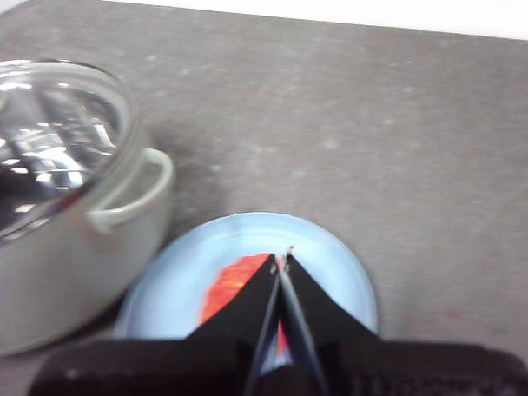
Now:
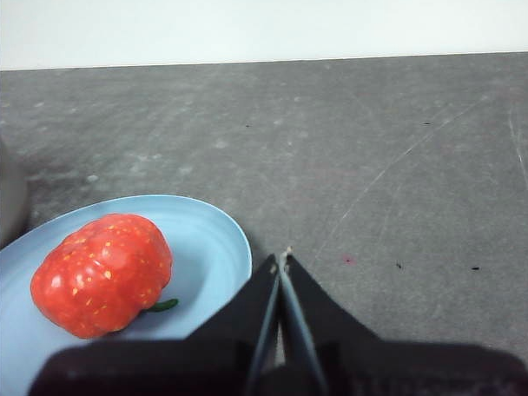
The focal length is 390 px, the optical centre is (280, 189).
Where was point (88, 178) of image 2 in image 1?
[211, 168]
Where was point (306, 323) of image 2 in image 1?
on the gripper
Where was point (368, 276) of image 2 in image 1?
[474, 337]
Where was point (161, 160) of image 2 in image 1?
[275, 156]
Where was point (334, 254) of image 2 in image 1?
[443, 304]
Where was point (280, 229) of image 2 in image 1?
[392, 265]
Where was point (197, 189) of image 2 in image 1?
[312, 200]
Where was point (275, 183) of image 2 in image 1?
[386, 206]
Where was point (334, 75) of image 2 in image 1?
[451, 58]
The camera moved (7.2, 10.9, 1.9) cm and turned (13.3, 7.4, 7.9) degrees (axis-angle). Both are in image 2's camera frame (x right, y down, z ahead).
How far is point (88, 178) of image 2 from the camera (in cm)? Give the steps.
Match in image 1: (211, 168)
Lens distortion: small
Without the rotation = (211, 168) rotated by (-13.3, -7.4, -7.9) degrees = (160, 274)
Shift in y = 274 - 178 = 96 px
Pixels from centre = 274 - 189 = 85 px
Depth = (focal length × move down - pixels from centre × move ahead) / shift = (390 × 10.9 - 85 × 1.9) / 96 = (4251 - 161.5) / 96 = 4089.5 / 96 = 42.6 cm
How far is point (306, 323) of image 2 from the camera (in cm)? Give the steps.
Match in image 1: it moves with the camera, so can't triangulate
Depth by eye ≈ 8.5 cm
